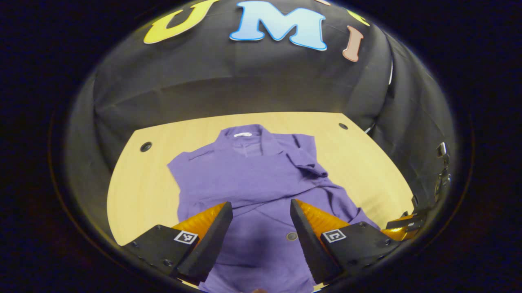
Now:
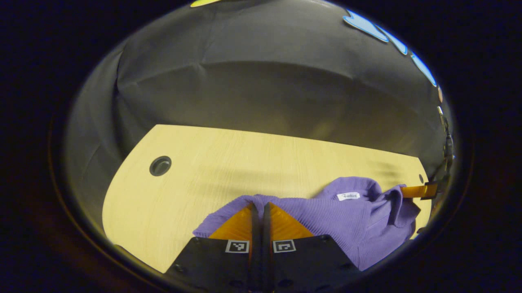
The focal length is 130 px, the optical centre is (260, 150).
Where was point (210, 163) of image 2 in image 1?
[169, 136]
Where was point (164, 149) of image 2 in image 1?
[144, 138]
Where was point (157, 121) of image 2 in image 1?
[134, 126]
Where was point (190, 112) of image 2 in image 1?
[155, 114]
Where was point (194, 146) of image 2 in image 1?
[160, 131]
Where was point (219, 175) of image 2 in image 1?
[174, 139]
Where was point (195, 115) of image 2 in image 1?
[158, 116]
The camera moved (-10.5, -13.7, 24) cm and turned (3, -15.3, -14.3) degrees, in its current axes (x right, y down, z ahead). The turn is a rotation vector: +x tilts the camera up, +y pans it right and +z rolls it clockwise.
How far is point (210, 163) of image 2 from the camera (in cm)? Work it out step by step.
Match in image 1: (169, 136)
Lens distortion: too large to triangulate
Depth ≈ 24.6 cm
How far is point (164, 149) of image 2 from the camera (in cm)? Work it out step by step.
Match in image 1: (144, 138)
Lens distortion: too large to triangulate
Depth ≈ 25.4 cm
